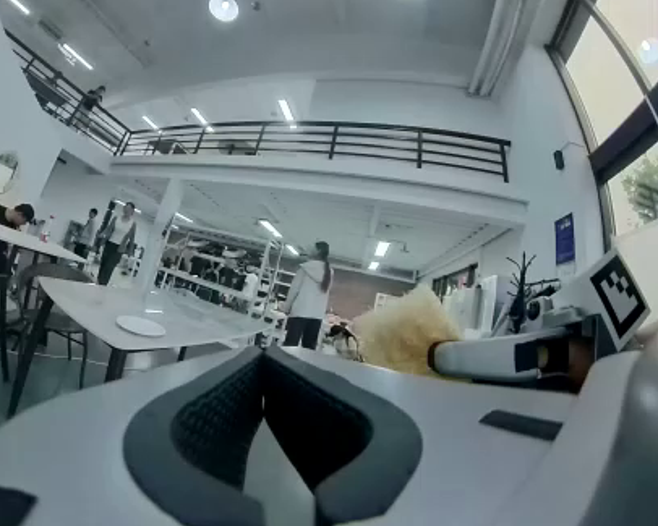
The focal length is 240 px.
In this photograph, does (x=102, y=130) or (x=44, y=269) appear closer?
(x=44, y=269)

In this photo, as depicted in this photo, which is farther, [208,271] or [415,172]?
[208,271]

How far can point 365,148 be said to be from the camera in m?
3.551

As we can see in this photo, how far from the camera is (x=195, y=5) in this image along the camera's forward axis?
275.2cm

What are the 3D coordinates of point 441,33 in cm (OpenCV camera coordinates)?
(227.7, -383.8, 320.9)

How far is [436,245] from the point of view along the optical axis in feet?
17.818

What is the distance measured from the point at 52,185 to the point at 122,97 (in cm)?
352.4

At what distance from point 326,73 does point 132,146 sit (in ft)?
15.678

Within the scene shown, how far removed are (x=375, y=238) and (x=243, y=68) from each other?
179.59 inches

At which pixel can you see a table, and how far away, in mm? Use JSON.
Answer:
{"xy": [88, 298], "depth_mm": 595}

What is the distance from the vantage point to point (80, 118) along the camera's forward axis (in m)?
2.812

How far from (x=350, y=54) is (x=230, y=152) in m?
2.933

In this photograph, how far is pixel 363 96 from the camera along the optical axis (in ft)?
12.567

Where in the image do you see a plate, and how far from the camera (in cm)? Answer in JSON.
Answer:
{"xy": [140, 327], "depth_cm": 58.4}

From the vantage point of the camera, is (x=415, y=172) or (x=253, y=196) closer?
(x=415, y=172)

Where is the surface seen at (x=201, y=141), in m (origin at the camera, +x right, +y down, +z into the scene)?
(-2.383, -2.360, 3.904)

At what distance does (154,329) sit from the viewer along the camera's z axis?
630 millimetres

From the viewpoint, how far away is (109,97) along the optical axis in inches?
172.92

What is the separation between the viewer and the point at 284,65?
3.799 meters
